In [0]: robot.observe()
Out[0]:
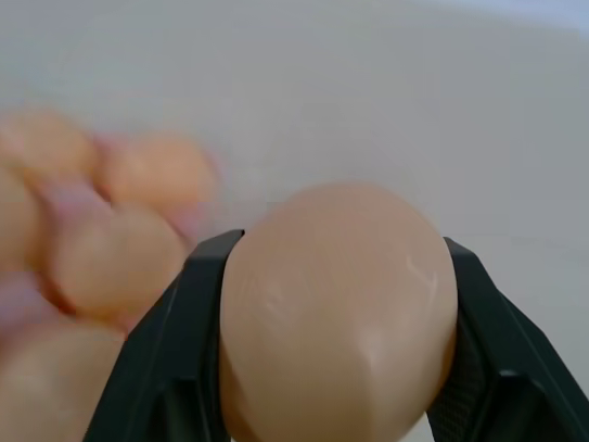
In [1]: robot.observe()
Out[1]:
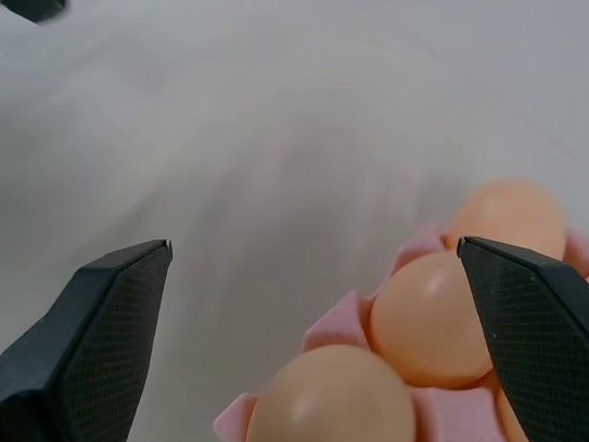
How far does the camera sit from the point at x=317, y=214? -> 197 millimeters.
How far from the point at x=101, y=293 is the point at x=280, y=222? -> 129 millimeters.
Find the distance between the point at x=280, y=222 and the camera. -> 194 millimeters.
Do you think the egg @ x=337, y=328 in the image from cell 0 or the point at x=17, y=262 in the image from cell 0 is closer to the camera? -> The egg @ x=337, y=328 in the image from cell 0.
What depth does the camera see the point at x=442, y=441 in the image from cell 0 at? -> 71 millimeters.
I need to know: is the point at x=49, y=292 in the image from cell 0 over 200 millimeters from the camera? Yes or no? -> No.
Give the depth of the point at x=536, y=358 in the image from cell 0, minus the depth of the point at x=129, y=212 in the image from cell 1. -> -133 millimeters.
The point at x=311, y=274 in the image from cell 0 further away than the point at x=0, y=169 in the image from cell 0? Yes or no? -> No.
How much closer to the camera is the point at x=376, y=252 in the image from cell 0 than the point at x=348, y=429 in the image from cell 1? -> 30 millimeters.
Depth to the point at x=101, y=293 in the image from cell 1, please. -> 67 millimeters.
